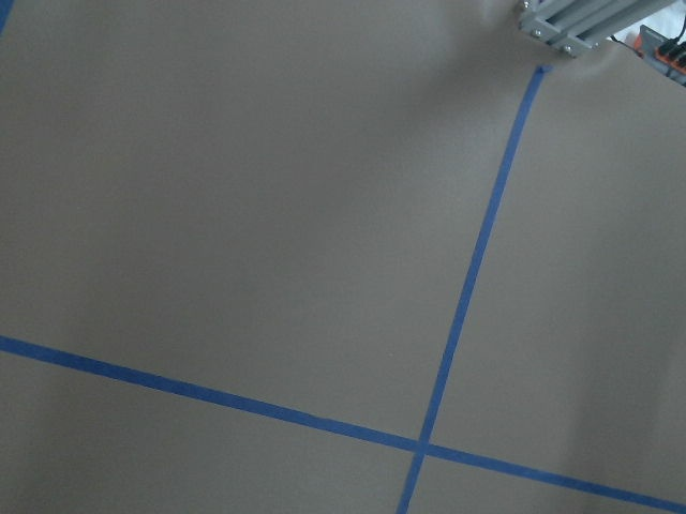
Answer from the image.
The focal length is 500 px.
From the lens, the surface at column 224, row 486 is about 38 cm away.
The Euclidean distance from the surface at column 69, row 126 to the surface at column 300, row 318 measures 21 cm.
In camera coordinates, the surface at column 229, row 84 has a depth of 37 cm.
The distance between the lens and the surface at column 218, row 305 is 38 cm.
